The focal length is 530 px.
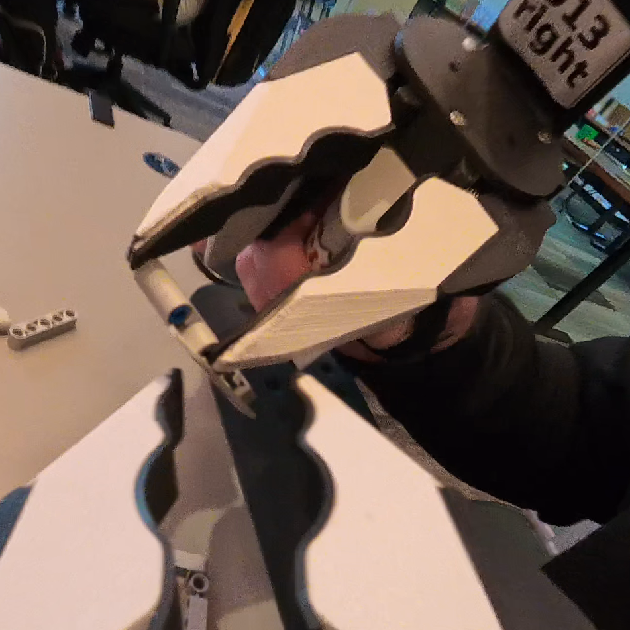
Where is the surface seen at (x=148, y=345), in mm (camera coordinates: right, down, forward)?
(-93, 19, 287)

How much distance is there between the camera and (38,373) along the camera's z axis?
231 millimetres

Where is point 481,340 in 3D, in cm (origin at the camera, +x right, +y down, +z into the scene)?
(8.9, 1.9, 31.5)

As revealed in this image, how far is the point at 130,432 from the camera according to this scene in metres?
0.101

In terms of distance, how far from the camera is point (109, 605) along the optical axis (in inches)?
2.43

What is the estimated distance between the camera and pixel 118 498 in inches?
3.22

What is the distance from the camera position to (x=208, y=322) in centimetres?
31.4

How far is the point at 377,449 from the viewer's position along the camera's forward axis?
0.336 feet

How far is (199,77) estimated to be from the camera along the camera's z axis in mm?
1920

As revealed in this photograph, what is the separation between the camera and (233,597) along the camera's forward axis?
19.7 cm

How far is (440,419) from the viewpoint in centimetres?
33.8
